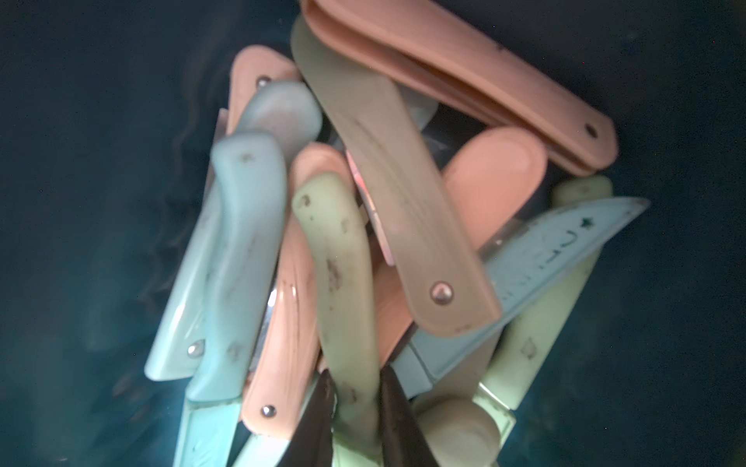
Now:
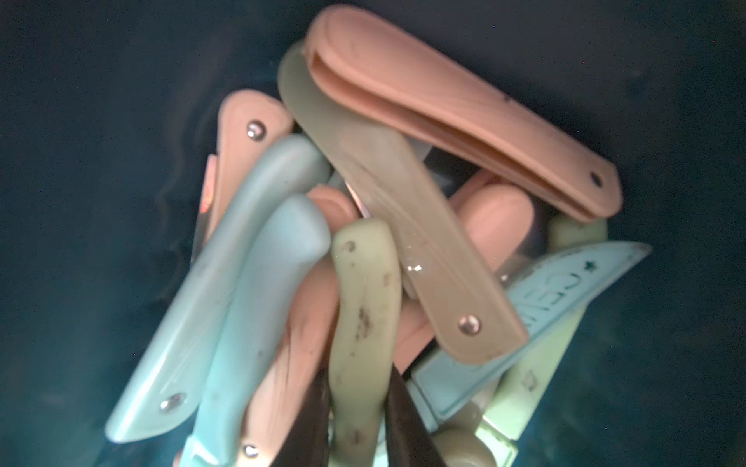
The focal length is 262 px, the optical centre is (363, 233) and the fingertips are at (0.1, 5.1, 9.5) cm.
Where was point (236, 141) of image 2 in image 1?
[244, 95]
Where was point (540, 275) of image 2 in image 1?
[536, 233]
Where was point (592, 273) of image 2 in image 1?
[588, 229]
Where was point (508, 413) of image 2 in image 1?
[506, 383]
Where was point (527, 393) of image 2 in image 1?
[525, 362]
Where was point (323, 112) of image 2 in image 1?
[323, 64]
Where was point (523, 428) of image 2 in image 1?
[521, 398]
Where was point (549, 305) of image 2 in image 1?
[545, 263]
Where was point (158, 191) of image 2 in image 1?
[173, 140]
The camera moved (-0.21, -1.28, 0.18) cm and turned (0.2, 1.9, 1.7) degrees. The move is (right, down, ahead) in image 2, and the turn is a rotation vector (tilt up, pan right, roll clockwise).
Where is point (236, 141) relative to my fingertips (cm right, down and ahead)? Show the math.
In image 1: (244, 95)
Lens distortion: small
Corrected for the turn = (244, 95) rotated by (-0.2, -1.9, -1.7) degrees = (229, 98)
Disparity in y = 98 − 141 = -43 px
Pixels from centre = 98 − 233 = -135 px
Depth = (focal length × move down − pixels from centre × move ahead) ÷ disparity = (262 × (-1.28) − (-135) × 0.18) ÷ (-43) = (-335.36 − (-24.3)) ÷ (-43) = -311.06 ÷ (-43) = 7.2 cm
Right of the camera = (x − centre x) × depth ÷ focal length = (236 − 363) × 7.2 ÷ 262 = -3.5 cm
Down from the camera = (y − centre y) × depth ÷ focal length = (141 − 233) × 7.2 ÷ 262 = -2.5 cm
From the fingertips = (right, down, depth) − fingertips = (-3.5, -2.5, 7.2) − (0.1, 5.1, 9.5) = (-3.6, -7.6, -2.3) cm
If I closed now, would that point be between the fingertips? no
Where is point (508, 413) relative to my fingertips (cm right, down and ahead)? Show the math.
In image 1: (506, 383)
Lens distortion: small
Corrected for the turn = (506, 383) rotated by (-0.2, -1.9, -1.7) degrees = (499, 377)
Disparity in y = 377 − 413 = -36 px
Pixels from centre = 377 − 233 = 144 px
Depth = (focal length × move down − pixels from centre × move ahead) ÷ disparity = (262 × (-1.28) − 144 × 0.18) ÷ (-36) = (-335.36 − 25.92) ÷ (-36) = -361.28 ÷ (-36) = 10.0 cm
Right of the camera ≈ 5.6 cm
Down from the camera ≈ 6.4 cm
From the fingertips = (right, down, depth) − fingertips = (5.6, 6.4, 10.0) − (0.1, 5.1, 9.5) = (5.5, 1.3, 0.5) cm
If I closed now, would that point be between the fingertips? no
